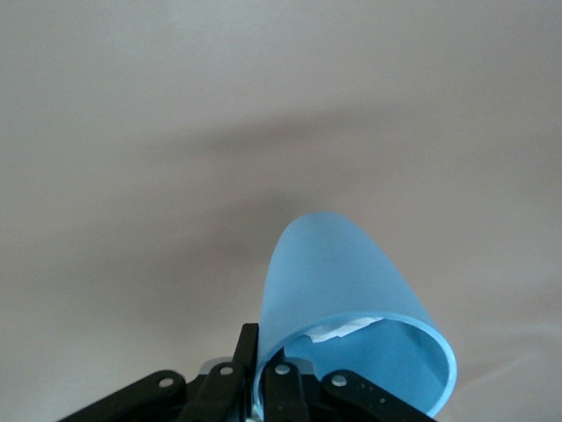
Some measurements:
[request] Relative to the camera, is the spot at pixel (148, 338) nearer than the spot at pixel (130, 54)?
[reply] No
[request] What's the z-distance of the spot at pixel (152, 311) from the camera in inches? Just the number.
[reply] 18.6
[request] How long would a straight line from the spot at pixel (148, 338) to the spot at pixel (390, 346) be in inches? Just the number.
[reply] 16.7
[request] I need to know: is the spot at pixel (390, 346) nearer the camera than the spot at pixel (464, 304) is?
[reply] Yes
[request] Is the spot at pixel (51, 365) less than 40 in away from where the picture was taken?
[reply] Yes
[request] How far from the spot at pixel (51, 365) is the spot at pixel (130, 54) in inches? Just the number.
[reply] 17.9
[request] The spot at pixel (464, 304) and the spot at pixel (152, 311): distance in inches? Just the number.
[reply] 18.3
[request] How far does the spot at pixel (442, 97) lie from the point of view of this shot in inches? Just the number.
[reply] 15.0
